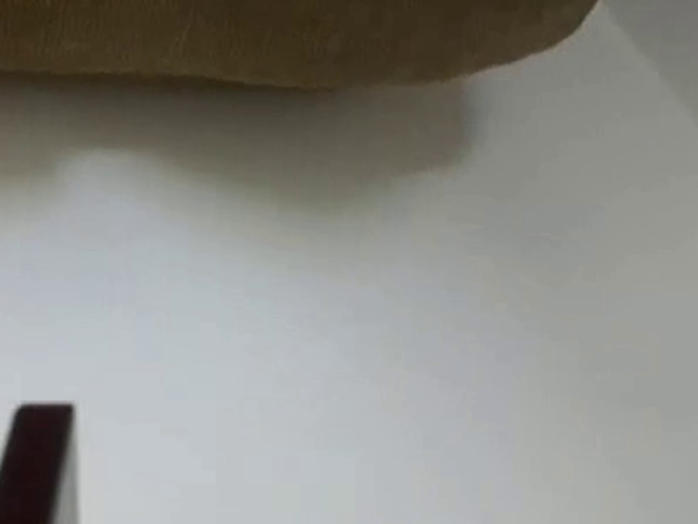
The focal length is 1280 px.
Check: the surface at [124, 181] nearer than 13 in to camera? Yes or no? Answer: No.
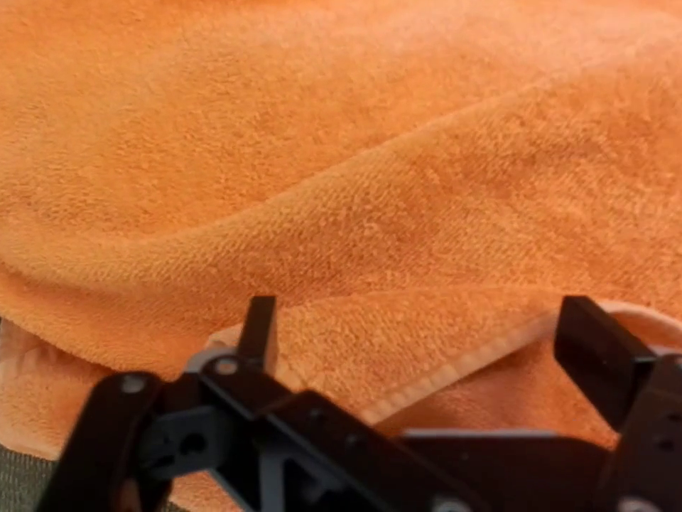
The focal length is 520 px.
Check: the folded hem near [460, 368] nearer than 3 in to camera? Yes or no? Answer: No.
